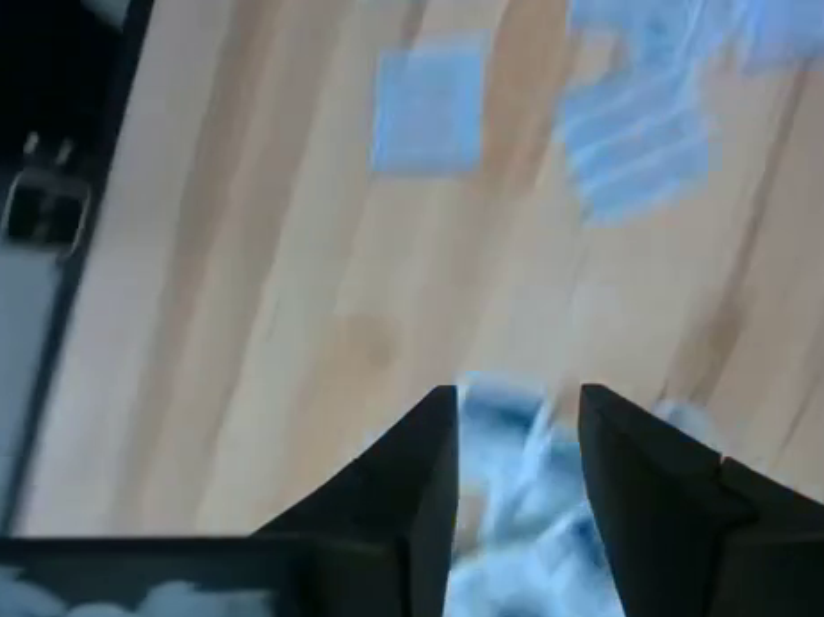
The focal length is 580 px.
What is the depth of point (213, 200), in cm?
34.7
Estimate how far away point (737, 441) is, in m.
0.255
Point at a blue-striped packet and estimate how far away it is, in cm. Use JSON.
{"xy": [430, 74], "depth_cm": 30.3}
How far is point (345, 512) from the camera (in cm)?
6.2
